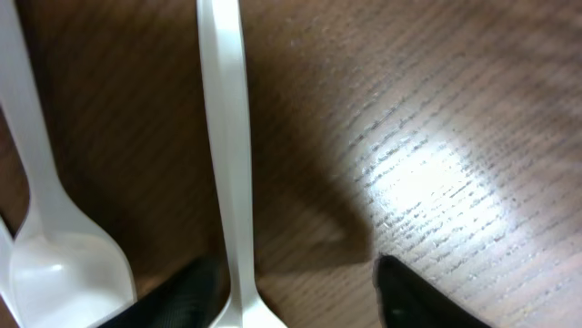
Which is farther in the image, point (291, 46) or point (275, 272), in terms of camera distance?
point (275, 272)

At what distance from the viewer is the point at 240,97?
0.083 metres

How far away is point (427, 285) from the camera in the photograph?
70 mm

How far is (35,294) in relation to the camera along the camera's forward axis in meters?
0.090

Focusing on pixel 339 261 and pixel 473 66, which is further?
pixel 339 261

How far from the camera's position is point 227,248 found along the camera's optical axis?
0.099 m

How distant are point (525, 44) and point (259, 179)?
8.5 cm

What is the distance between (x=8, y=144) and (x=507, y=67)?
5.71 inches

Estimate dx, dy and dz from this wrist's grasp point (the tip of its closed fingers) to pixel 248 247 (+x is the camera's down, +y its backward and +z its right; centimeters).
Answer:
(-0.6, -0.3, -1.4)

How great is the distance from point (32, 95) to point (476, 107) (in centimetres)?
12.6

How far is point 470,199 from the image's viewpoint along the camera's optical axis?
0.317ft

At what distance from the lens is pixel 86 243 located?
0.087 metres

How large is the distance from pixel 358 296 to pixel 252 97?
8.0 centimetres

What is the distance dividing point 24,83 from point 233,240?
2.87 inches

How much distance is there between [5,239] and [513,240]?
0.168 m

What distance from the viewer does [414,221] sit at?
0.099 metres

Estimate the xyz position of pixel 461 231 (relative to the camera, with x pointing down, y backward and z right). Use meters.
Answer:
(0.023, -0.101, 0.058)

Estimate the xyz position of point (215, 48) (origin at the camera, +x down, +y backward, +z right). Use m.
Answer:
(-0.031, -0.078, -0.021)

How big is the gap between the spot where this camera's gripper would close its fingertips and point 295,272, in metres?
0.009

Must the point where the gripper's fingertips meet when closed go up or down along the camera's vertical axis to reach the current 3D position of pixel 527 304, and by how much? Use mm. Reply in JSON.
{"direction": "down", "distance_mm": 20}

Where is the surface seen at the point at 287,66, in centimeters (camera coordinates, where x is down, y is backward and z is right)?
(-2.7, -8.1, -0.1)

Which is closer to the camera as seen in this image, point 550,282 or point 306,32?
point 306,32

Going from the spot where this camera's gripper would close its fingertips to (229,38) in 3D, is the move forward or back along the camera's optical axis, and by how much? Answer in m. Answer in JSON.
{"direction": "back", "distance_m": 0.018}

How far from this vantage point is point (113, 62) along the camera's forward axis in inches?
3.10

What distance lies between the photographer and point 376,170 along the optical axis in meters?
0.092
